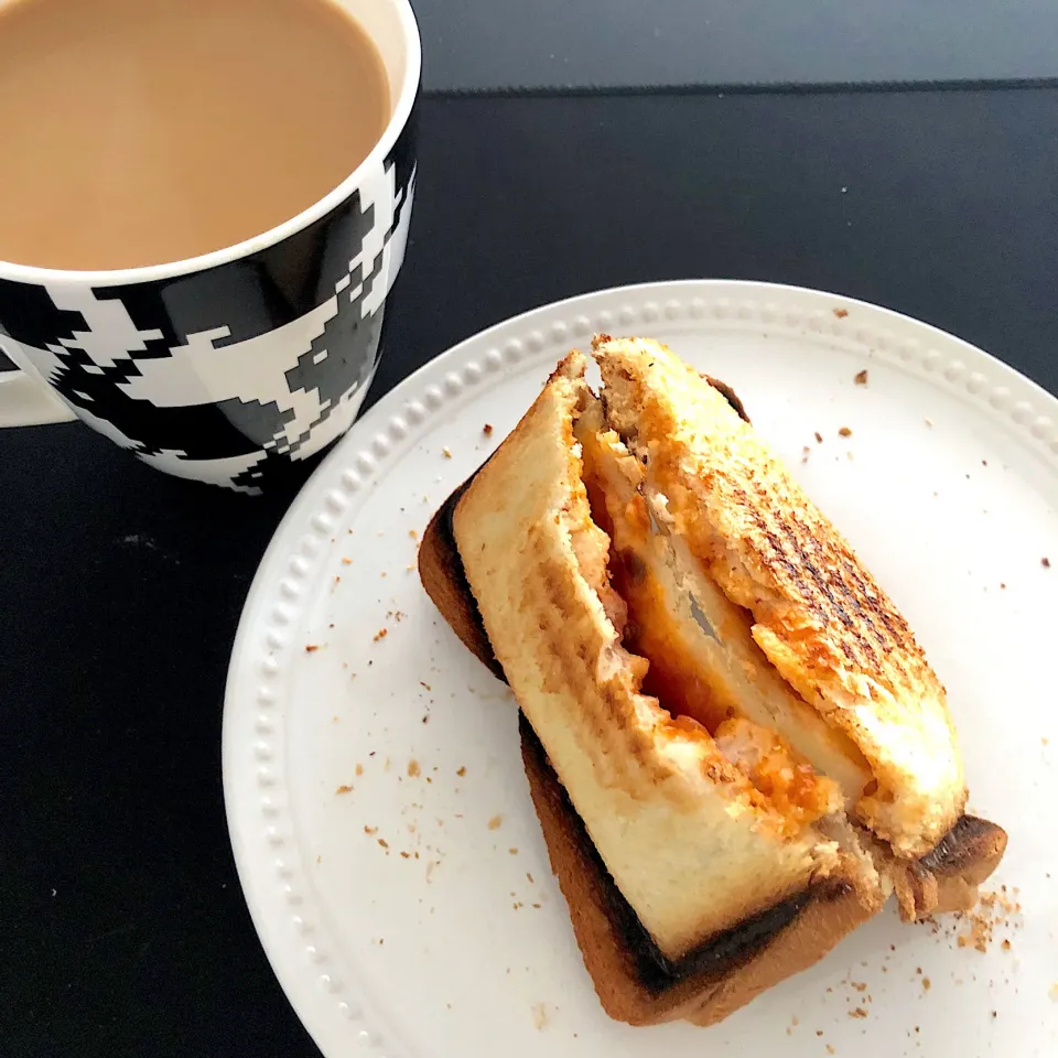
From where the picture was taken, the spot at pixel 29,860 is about 13 in away.
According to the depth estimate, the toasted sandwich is 12 in from the camera.
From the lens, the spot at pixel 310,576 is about 14 in away.
